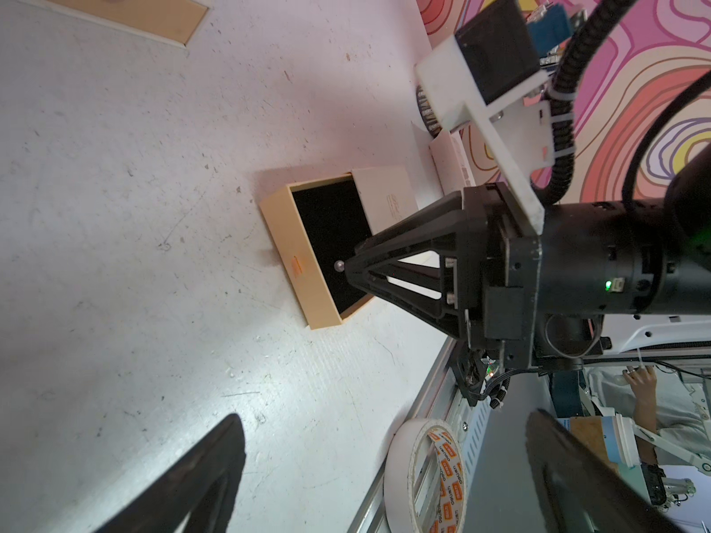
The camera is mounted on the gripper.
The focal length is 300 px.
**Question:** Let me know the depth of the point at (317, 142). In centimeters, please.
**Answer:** 25.8 cm

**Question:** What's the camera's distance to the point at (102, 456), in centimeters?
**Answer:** 12.8 cm

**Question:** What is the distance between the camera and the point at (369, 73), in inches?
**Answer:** 13.7 in

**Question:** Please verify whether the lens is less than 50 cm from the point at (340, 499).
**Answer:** Yes

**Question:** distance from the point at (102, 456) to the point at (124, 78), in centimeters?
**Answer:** 16.3 cm

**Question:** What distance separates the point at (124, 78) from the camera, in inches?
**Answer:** 6.3 in

